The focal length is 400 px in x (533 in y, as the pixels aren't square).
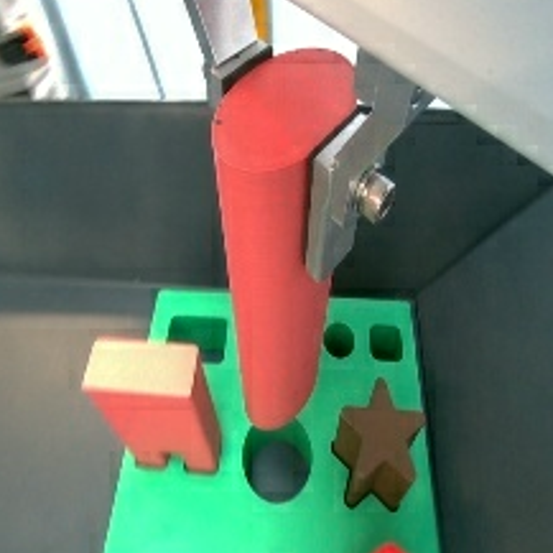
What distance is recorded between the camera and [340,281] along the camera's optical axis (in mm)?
421

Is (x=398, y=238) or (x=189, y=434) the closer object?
(x=189, y=434)

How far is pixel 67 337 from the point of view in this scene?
1.333 feet

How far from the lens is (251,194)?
0.424ft

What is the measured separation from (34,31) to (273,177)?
35.8cm

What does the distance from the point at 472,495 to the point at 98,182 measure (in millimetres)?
386

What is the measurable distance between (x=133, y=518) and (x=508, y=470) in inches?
10.77

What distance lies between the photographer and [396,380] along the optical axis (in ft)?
1.062

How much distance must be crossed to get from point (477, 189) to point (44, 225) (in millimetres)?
423

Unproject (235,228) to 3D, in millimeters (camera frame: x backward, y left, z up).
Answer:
(-142, 15, 13)

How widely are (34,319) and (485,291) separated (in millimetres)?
450

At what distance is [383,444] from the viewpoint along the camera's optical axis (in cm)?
25.0

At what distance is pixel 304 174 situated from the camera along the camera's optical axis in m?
0.128

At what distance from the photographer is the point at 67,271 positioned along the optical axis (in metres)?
0.435

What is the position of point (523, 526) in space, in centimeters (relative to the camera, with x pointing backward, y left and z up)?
(-27.1, -16.9, -12.8)

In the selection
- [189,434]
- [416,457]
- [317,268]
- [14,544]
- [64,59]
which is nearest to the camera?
[317,268]

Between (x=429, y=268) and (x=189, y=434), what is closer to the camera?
(x=189, y=434)

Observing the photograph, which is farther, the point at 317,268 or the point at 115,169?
the point at 115,169

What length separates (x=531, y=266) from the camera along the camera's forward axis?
32.8 cm

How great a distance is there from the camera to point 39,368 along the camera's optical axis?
391mm

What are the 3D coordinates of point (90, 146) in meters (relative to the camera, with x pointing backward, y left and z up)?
(-0.364, 0.173, 0.091)

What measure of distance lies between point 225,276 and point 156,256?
0.074 metres

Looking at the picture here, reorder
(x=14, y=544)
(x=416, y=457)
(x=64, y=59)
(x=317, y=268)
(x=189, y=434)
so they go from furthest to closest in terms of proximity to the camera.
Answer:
(x=64, y=59), (x=14, y=544), (x=416, y=457), (x=189, y=434), (x=317, y=268)
